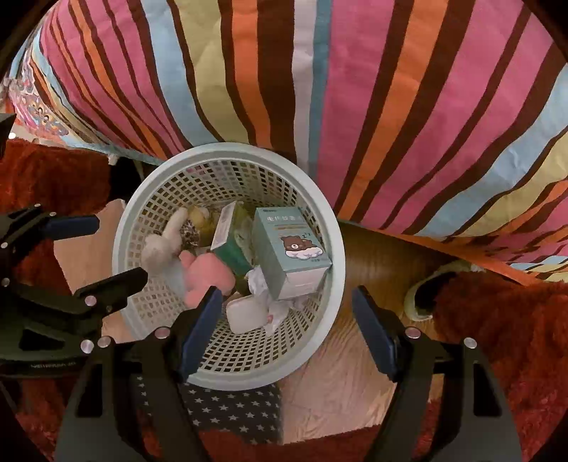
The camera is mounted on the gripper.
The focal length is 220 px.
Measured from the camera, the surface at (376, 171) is 0.169 metres away.
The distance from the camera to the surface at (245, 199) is 0.297 metres.
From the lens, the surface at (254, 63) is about 0.099 metres away.
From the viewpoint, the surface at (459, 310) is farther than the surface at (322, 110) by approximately 0.069 metres.
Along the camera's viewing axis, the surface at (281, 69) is 0.100 metres out.
